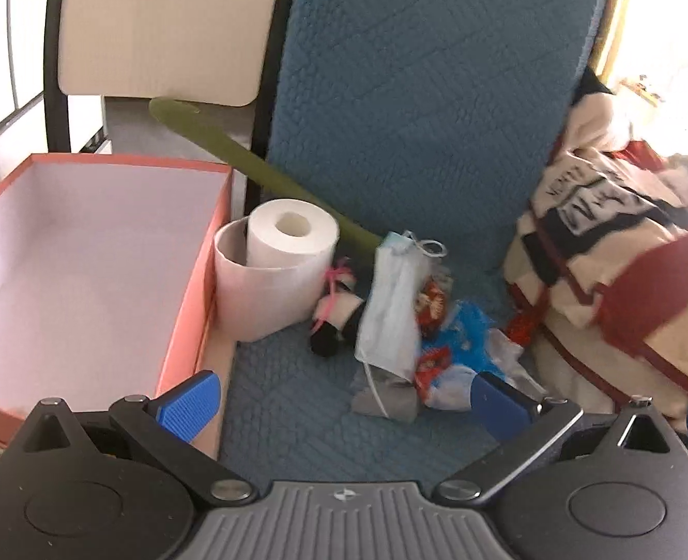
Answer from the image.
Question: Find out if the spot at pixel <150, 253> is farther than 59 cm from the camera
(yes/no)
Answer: no

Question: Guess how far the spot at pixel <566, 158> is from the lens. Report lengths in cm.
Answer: approx. 43.6 cm

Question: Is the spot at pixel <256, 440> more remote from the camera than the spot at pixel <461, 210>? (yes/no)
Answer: no

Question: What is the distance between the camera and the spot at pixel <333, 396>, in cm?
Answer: approx. 37.3 cm

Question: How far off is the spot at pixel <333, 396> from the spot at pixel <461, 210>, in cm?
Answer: approx. 29.5 cm

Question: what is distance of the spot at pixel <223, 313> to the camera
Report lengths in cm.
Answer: approx. 37.8 cm

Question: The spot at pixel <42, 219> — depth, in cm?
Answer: approx. 42.4 cm

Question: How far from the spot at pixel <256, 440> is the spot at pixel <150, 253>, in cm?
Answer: approx. 26.6 cm

